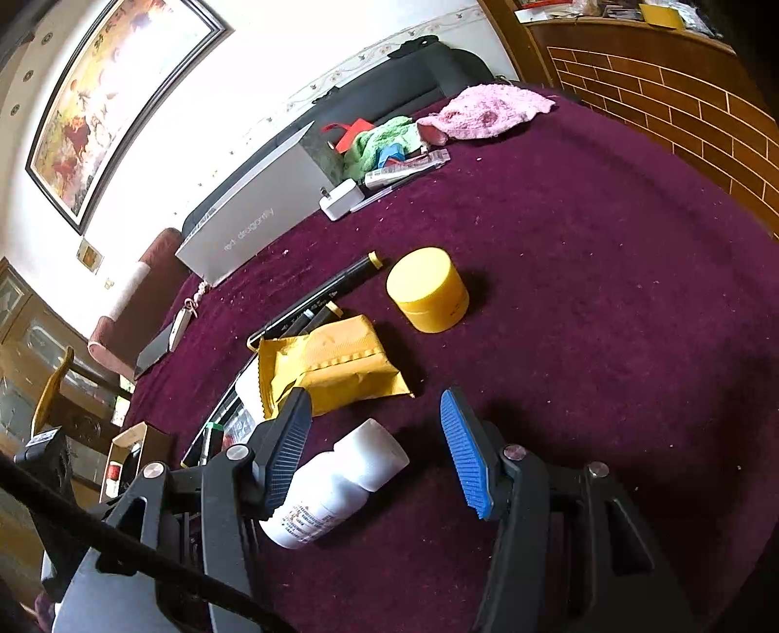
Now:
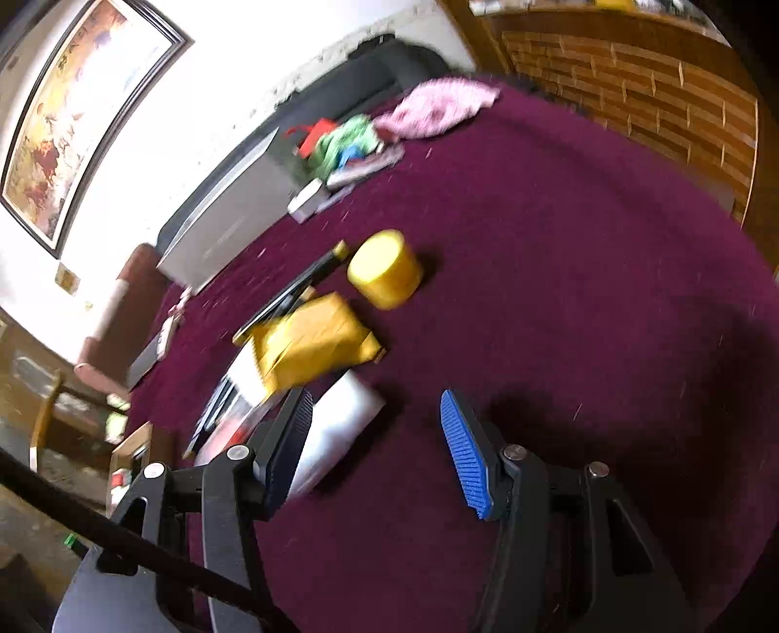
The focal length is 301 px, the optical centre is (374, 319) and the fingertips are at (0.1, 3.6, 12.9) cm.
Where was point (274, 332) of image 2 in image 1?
[289, 352]
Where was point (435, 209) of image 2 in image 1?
[488, 220]
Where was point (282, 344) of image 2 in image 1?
[296, 368]
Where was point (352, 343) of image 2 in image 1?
[382, 375]
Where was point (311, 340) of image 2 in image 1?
[331, 367]
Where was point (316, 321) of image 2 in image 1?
[339, 345]
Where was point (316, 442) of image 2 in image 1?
[331, 485]
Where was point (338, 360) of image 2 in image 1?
[363, 393]
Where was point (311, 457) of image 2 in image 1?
[324, 503]
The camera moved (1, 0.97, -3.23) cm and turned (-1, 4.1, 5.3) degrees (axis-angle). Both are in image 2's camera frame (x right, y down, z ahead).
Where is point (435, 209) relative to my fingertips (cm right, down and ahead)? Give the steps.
Match in image 1: (488, 220)
Lens distortion: too large to triangulate
Depth: about 23.5 cm
Right of the camera: about 5.1 cm
Down from the camera: about -9.2 cm
From the fingertips = (right, down, depth) - fingertips = (5.1, -9.2, 23.5) - (0.1, 3.6, 12.9) = (5.0, -12.8, 10.6) cm
Between the fingers? no
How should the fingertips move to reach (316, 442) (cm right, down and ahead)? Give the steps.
Match in image 1: (331, 485)
Lens distortion: too large to triangulate
Depth: about 15.1 cm
Right of the camera: about -3.1 cm
Down from the camera: about 6.6 cm
From the fingertips = (right, down, depth) - fingertips = (-3.1, 6.6, 15.1) - (0.1, 3.6, 12.9) = (-3.2, 3.0, 2.2) cm
Between the fingers? no
